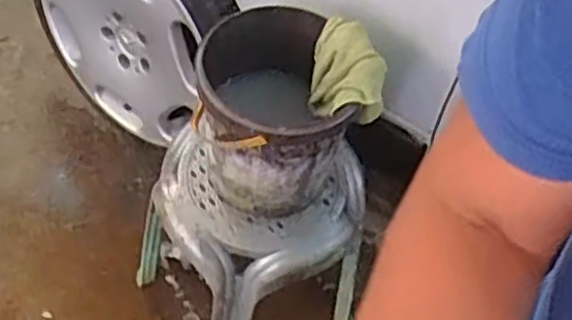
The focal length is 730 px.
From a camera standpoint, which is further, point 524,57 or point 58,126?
point 58,126

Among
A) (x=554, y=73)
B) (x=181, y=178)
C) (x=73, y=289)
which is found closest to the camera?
(x=554, y=73)

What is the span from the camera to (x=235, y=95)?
3.412 feet

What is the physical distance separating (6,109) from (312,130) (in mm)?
1041

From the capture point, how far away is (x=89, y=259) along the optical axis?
1454 mm

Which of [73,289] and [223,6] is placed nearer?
[223,6]

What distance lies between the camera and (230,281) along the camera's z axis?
42.83 inches

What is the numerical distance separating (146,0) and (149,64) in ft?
0.60

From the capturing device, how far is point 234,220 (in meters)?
1.07

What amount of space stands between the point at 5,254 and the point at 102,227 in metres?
0.19

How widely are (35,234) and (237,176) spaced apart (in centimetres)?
63.2

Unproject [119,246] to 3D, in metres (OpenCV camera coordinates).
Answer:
(-0.339, 0.176, 1.469)

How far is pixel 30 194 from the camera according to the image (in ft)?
5.02

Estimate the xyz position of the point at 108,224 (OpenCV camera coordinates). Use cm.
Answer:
(-36.4, 13.4, 148.8)

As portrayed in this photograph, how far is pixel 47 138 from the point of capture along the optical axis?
5.279 ft

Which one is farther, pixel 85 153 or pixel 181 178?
pixel 85 153

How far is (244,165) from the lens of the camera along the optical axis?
3.230ft

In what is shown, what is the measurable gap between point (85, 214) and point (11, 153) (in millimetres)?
253

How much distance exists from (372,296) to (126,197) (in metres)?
1.18

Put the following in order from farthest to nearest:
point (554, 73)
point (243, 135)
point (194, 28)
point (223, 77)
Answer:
point (194, 28) → point (223, 77) → point (243, 135) → point (554, 73)

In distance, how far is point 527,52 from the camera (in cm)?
32.4

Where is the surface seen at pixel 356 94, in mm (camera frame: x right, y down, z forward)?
(91, -86, 949)

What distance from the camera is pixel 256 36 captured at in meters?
1.01
